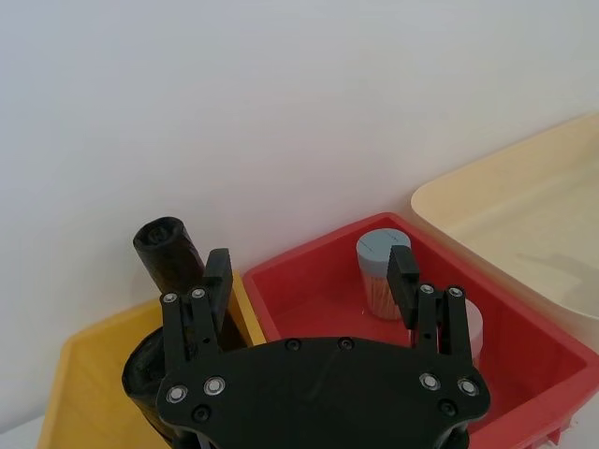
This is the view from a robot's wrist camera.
How far back from the lens is the point at (536, 44)? No need to be exact. 430 millimetres
The point at (82, 130) and the point at (281, 276): which of them is farther from the lens? the point at (281, 276)
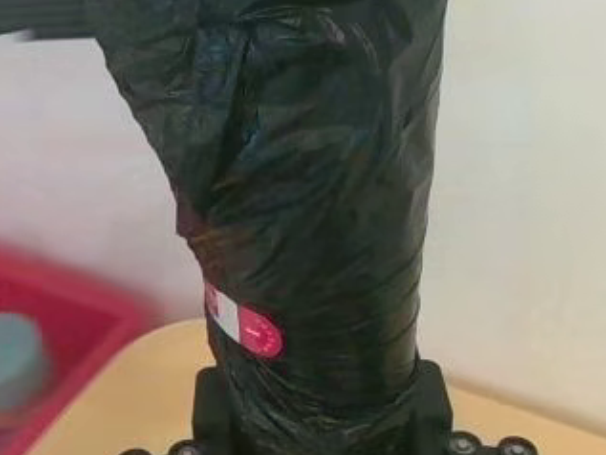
How far back from the lens is the point at (132, 383)? No need to be exact. 374 millimetres
The point at (507, 381) and the point at (262, 98): which of them is farther from the lens? the point at (507, 381)
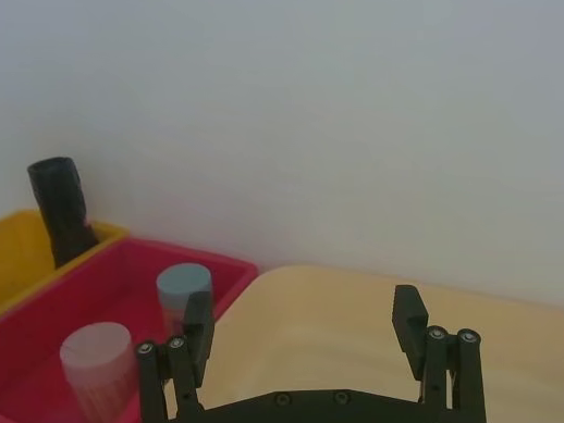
How far back from the lens is the point at (352, 122)? No need to be exact. 371 millimetres
The point at (156, 212) and the point at (341, 298): which of them is farther from the lens? the point at (156, 212)
